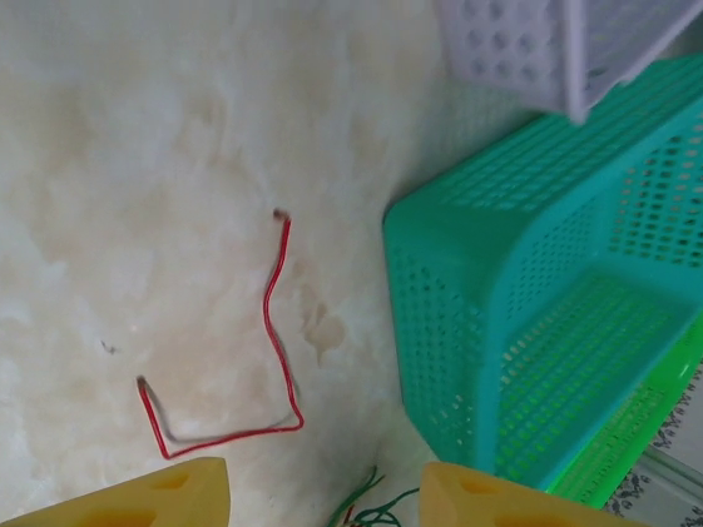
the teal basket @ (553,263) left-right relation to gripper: right
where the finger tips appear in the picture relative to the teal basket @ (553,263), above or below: below
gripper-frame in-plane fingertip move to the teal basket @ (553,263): right: 0.213 meters; down: 0.094 meters
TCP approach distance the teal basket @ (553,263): 0.361 meters
